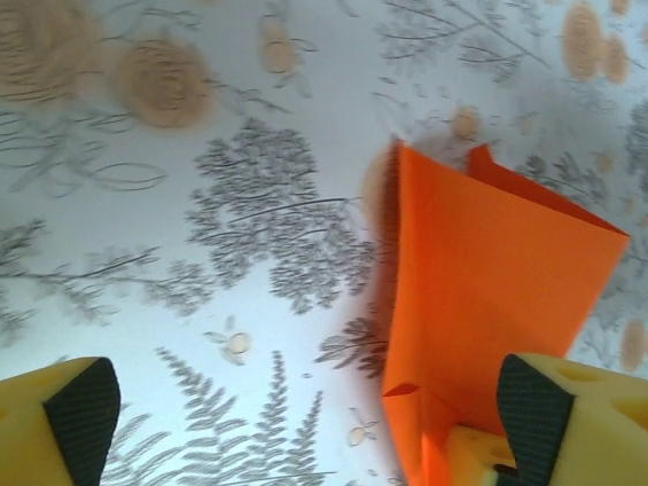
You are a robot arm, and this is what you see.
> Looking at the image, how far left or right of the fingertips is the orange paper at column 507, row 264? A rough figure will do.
8 cm to the right
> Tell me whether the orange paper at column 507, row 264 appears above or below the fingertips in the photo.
above
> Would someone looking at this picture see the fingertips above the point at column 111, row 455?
yes
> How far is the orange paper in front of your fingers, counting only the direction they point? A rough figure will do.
8 cm
